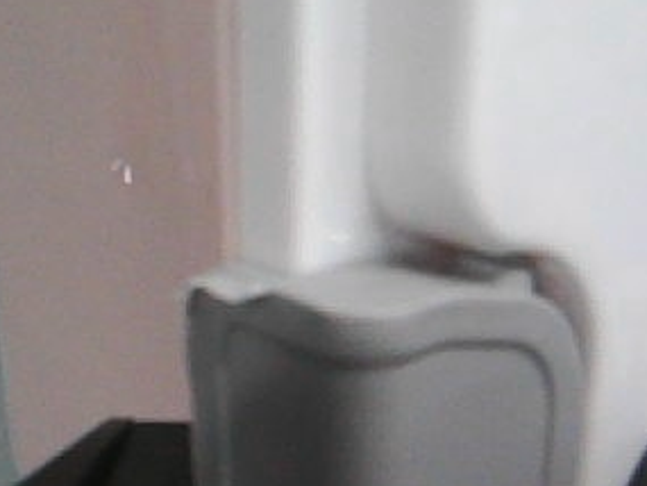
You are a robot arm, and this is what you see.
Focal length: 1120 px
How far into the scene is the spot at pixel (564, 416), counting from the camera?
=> 97 mm
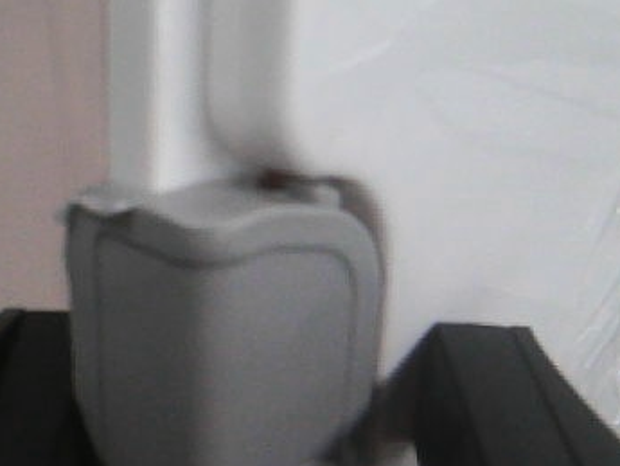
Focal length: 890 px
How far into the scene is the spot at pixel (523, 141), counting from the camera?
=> 128 mm
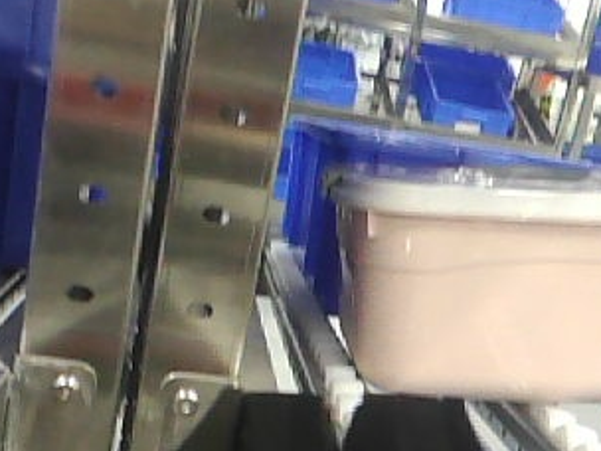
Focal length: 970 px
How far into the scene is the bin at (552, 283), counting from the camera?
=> 633 mm
